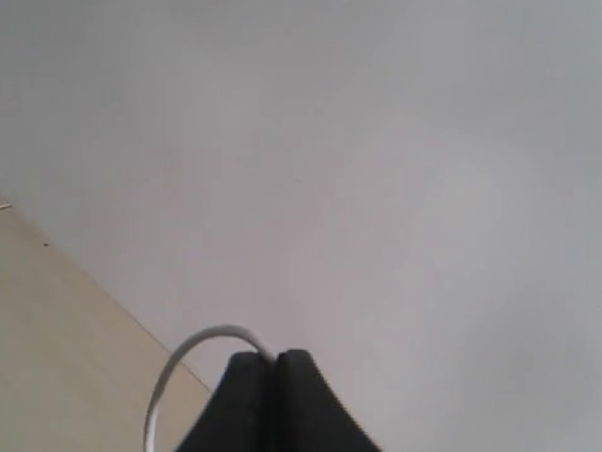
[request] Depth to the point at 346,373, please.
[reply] 69.4 cm
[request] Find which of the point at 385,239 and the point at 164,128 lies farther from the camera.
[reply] the point at 164,128
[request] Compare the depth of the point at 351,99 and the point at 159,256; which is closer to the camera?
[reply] the point at 351,99
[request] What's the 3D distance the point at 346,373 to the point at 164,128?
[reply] 36.8 cm
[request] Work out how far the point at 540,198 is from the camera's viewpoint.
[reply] 53.3 cm
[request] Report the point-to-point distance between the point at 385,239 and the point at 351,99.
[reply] 14.2 cm
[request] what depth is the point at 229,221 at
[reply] 74.6 cm
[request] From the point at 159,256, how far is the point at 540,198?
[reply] 50.0 cm
